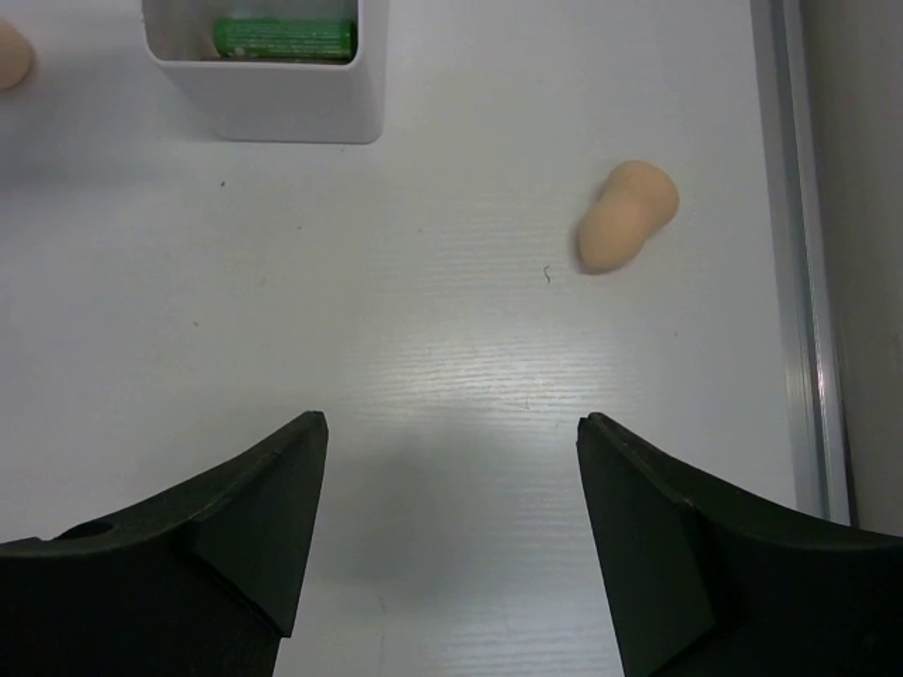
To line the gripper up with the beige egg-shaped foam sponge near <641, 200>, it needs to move 3.6 inches to the right.
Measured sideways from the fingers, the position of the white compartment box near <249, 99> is 3.8 inches to the left.
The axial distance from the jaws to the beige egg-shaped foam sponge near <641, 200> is 5.8 inches.
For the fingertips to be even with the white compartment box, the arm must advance 7.1 inches.
